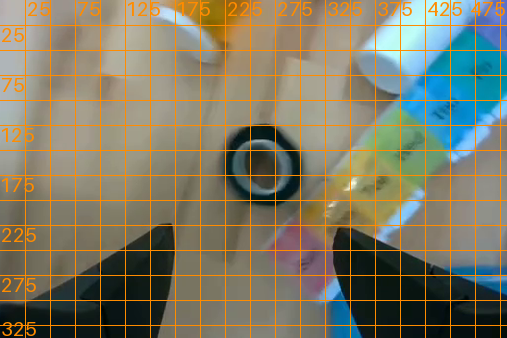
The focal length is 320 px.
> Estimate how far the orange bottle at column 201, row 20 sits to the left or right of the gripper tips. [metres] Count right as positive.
-0.026
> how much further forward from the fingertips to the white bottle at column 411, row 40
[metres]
0.132
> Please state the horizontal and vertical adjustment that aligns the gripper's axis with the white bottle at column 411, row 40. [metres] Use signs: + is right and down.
[+0.112, -0.071]
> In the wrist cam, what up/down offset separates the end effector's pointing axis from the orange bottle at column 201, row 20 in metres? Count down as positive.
-0.084
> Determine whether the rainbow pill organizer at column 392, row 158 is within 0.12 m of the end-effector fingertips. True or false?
False.
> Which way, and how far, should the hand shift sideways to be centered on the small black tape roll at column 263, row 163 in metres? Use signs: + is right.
+0.020
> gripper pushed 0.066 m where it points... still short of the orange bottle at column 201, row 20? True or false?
True.
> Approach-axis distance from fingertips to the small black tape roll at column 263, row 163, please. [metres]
0.142
